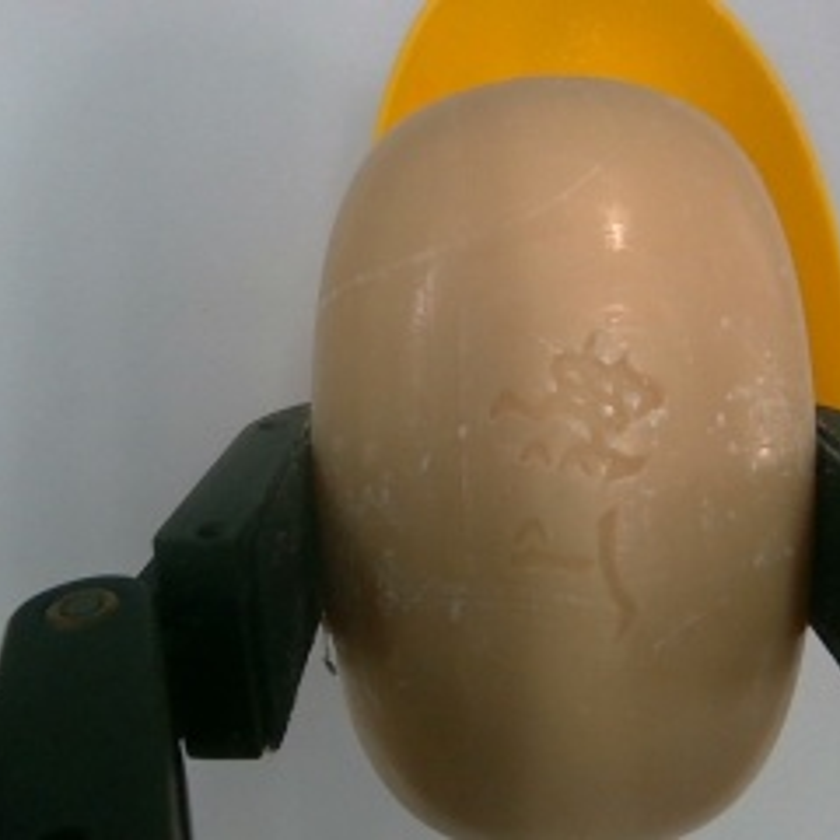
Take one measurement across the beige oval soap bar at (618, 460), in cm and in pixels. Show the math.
Real size: about 4.9 cm
Endpoints: (316, 460), (810, 460)
Apparent size = 810 - 316 = 494 px
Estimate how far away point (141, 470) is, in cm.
16.3
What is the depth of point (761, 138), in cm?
17.3
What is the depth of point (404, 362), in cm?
7.0
